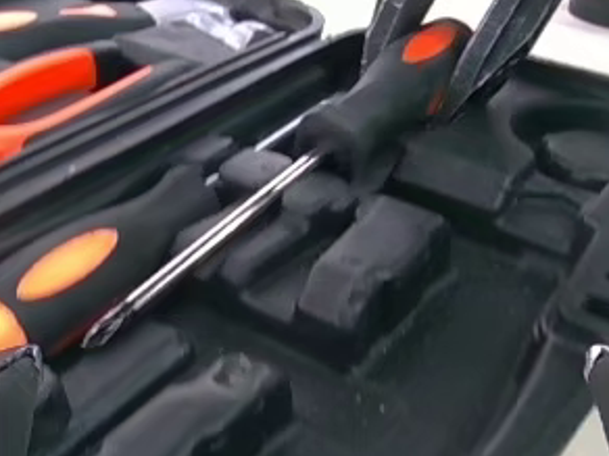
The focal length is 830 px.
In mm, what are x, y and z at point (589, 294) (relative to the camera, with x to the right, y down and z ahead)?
(63, 15, 187)

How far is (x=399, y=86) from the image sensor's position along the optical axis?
0.265 metres

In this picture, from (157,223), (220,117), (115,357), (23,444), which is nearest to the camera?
(23,444)

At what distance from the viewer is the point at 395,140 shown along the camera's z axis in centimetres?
26.0

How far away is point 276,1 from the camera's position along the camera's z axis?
0.365 metres

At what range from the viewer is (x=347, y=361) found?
0.194m

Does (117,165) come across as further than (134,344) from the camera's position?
Yes

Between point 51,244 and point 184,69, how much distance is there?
4.46 inches

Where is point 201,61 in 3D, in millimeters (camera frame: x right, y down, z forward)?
(-38, -60, 308)

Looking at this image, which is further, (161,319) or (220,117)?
(220,117)

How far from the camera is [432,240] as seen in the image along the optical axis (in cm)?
21.8

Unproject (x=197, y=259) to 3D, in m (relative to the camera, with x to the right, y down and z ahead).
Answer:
(-0.028, 0.008, 0.211)

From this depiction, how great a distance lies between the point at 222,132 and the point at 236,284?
7.5cm

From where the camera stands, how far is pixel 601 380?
0.102m

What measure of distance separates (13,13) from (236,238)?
0.534 feet

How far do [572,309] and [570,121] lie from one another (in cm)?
12.8

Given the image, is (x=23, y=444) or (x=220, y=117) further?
(x=220, y=117)

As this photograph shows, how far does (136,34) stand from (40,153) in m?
0.110

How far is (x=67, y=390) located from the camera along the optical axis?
170 millimetres

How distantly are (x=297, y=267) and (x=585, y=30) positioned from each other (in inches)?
11.57

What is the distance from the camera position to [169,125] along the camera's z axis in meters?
0.253

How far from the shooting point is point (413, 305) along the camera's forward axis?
0.700 feet

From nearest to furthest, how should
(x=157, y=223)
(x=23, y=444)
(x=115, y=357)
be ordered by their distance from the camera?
1. (x=23, y=444)
2. (x=115, y=357)
3. (x=157, y=223)
